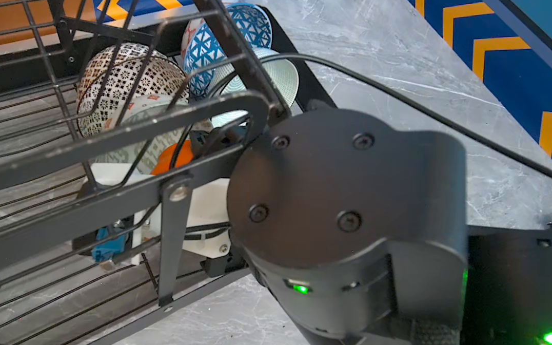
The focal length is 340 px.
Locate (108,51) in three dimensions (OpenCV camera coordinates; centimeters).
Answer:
(-15.6, -10.4, 31.0)

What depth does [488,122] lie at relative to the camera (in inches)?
23.52

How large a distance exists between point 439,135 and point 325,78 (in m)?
0.442

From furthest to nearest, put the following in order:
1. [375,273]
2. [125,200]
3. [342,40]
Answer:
[342,40]
[125,200]
[375,273]

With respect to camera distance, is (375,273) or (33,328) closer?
(375,273)

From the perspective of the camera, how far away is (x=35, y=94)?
0.373m

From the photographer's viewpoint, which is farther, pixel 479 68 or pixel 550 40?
pixel 479 68

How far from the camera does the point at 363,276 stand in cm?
10.2

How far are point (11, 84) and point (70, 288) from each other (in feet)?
0.705

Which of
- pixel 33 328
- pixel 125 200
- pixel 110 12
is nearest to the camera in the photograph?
pixel 125 200

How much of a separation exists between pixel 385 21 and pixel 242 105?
1.957 ft

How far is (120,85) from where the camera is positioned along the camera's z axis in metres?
0.302

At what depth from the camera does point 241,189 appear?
0.400 feet

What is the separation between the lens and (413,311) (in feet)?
0.410

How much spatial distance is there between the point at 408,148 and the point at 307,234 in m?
0.040

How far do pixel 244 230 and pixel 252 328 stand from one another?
260 millimetres

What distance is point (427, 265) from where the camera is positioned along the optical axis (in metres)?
0.101

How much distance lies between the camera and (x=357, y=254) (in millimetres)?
95

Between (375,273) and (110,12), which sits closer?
(375,273)

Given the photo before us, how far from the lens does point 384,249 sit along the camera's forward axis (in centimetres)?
9.8

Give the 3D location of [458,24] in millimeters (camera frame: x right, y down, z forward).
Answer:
(333, -253, 715)

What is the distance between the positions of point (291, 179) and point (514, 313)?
10.1 cm

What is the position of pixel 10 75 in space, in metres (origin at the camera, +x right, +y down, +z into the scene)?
(-0.278, -0.095, 0.334)
